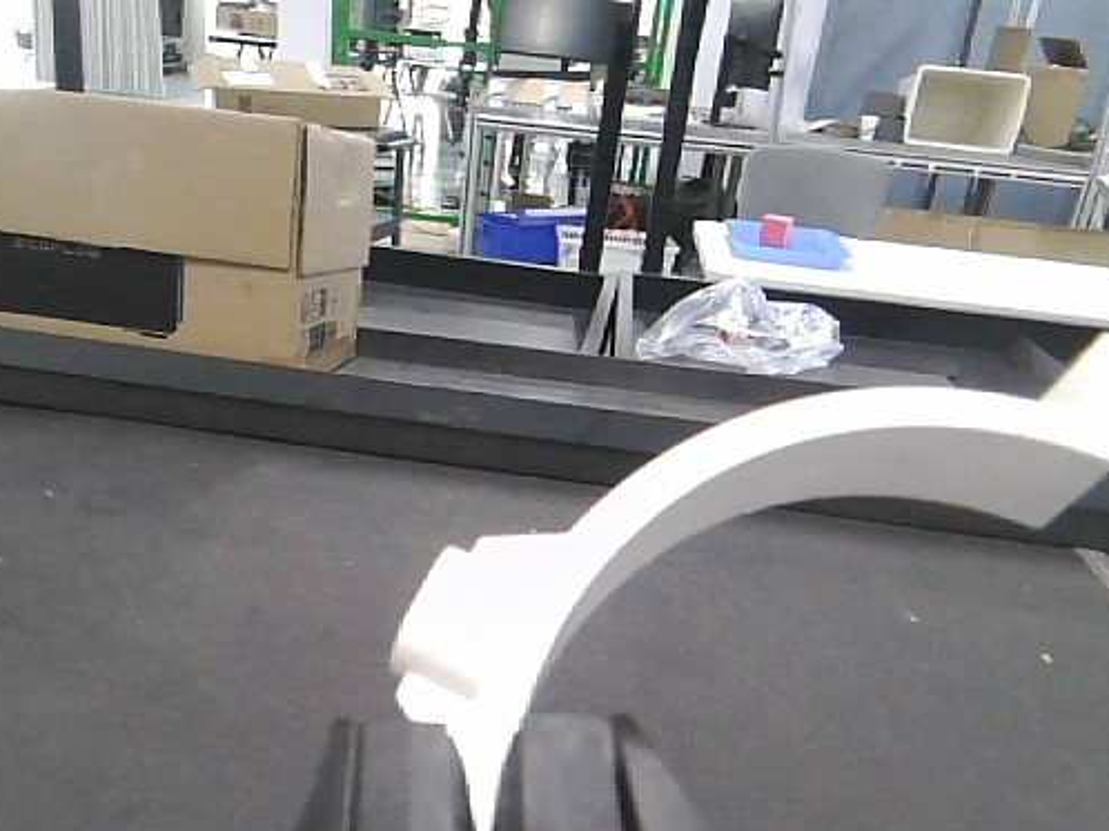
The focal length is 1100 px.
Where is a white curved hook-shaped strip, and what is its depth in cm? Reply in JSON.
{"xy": [499, 607], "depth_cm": 14.9}
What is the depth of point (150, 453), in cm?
100.1
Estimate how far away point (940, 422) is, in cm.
14.9
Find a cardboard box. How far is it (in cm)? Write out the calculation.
Location: (34, 210)
Edge pixels: (70, 332), (100, 96)
Size in the image = √((100 − 70)² + (332 − 96)²) = 238 px
True size ≈ 21.9 cm
Depth = focal length × true size ÷ size in the image = 1100 × 21.9 ÷ 238 = 101.2 cm
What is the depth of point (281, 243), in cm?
100.0
